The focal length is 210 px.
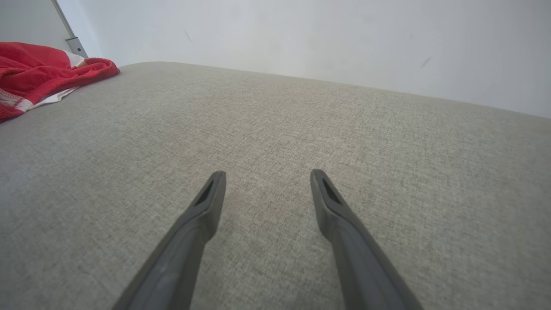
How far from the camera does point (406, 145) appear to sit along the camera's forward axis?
15.2cm

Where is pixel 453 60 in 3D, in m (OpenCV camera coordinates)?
(0.270, -0.142, 0.307)

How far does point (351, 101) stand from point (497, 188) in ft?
0.42

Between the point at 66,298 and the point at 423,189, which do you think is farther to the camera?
the point at 423,189

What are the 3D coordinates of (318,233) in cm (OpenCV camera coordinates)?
(2.1, 3.8, 10.2)

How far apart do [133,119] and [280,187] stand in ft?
0.56

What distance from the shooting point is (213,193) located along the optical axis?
0.296 feet

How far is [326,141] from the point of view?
0.16 metres

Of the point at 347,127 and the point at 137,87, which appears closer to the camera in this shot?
the point at 347,127

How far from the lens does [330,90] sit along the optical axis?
234 mm

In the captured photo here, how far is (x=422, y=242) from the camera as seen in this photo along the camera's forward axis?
95 millimetres

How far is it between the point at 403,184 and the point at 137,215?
0.501ft

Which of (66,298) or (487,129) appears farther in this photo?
(487,129)

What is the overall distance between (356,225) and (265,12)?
18.35 inches

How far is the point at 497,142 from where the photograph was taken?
0.15m

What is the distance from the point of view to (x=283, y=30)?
16.50 inches

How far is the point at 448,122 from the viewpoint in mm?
174
